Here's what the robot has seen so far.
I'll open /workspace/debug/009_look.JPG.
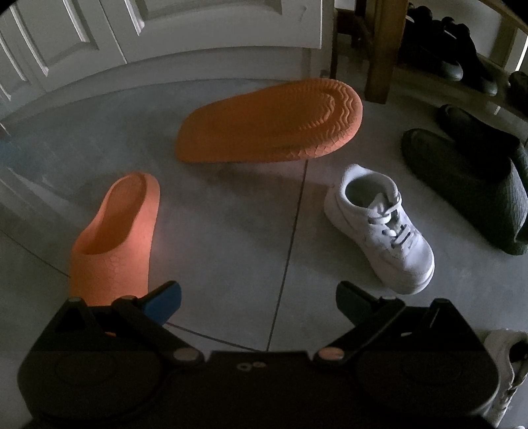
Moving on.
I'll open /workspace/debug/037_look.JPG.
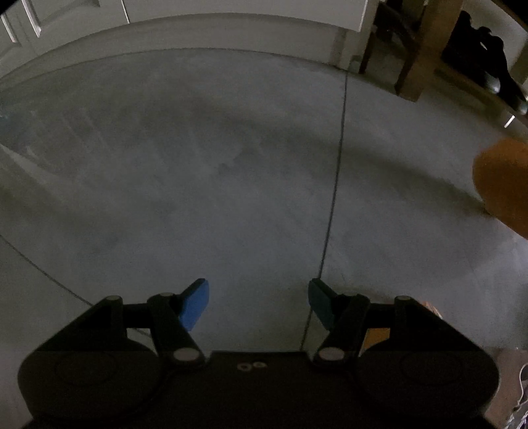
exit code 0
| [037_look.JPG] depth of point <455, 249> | 210 mm |
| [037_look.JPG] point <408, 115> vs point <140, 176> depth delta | 43 mm |
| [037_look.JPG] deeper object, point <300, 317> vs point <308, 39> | Point <308, 39> |
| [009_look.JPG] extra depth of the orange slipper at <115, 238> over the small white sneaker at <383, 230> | 47 mm |
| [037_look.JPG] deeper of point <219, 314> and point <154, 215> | Point <154, 215> |
